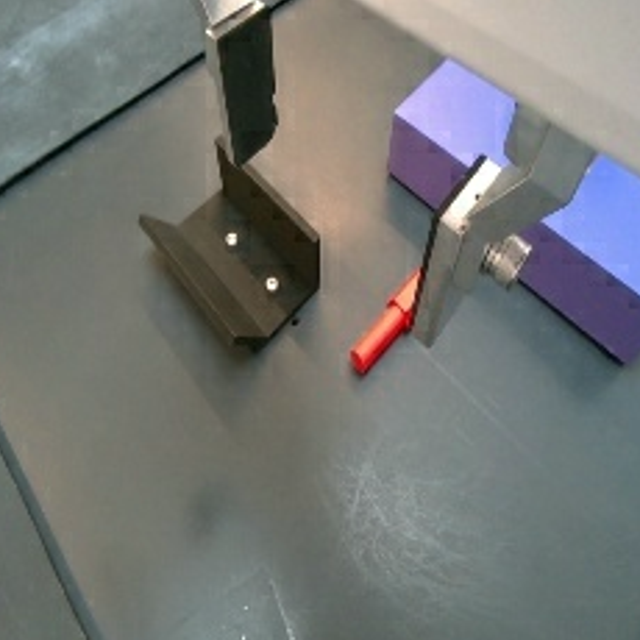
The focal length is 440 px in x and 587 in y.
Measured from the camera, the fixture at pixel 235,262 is 35.7 centimeters away.
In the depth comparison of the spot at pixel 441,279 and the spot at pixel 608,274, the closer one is the spot at pixel 441,279.
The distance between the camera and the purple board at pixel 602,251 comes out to 30.6 centimeters.
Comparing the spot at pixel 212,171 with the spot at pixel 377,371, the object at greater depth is the spot at pixel 212,171.
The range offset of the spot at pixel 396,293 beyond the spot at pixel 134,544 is 8.3 centimeters.
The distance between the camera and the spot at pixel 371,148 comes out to 42.6 centimeters.
